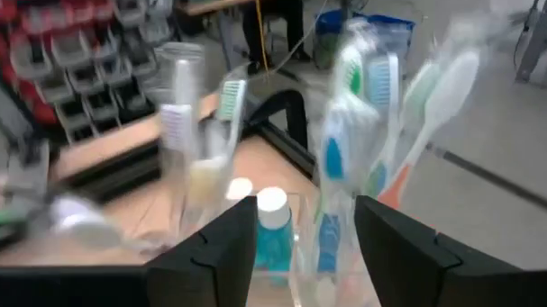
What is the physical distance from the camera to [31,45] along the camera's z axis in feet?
5.050

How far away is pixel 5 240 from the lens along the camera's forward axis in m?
0.312

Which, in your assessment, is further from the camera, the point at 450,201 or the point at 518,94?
the point at 518,94

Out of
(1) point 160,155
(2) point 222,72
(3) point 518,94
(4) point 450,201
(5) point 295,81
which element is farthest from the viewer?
(2) point 222,72

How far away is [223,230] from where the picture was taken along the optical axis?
76 mm

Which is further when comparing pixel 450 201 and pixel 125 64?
pixel 125 64

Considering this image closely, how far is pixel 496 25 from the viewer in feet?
8.736

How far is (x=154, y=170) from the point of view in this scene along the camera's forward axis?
0.363 m

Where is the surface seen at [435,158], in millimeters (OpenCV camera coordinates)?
(861, 24, 1524)

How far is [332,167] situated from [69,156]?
446 millimetres

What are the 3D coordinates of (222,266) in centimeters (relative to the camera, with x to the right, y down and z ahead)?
(-1.1, 2.4, 6.2)

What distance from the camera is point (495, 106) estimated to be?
70.99 inches

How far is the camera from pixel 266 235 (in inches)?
8.07

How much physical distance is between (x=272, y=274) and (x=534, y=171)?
167.1 cm

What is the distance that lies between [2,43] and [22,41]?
12.4 cm

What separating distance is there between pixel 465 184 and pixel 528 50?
1310 millimetres

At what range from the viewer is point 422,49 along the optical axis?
2.579 m

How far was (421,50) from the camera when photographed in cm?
256.7

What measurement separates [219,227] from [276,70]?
2745mm

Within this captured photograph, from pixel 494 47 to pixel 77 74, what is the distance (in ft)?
10.369

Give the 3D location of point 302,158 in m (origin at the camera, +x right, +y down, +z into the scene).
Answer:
(0.034, 0.006, 0.342)

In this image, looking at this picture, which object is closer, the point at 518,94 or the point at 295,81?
the point at 518,94

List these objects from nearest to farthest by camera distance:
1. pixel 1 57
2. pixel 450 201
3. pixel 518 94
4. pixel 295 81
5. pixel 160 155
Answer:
1. pixel 160 155
2. pixel 450 201
3. pixel 1 57
4. pixel 518 94
5. pixel 295 81
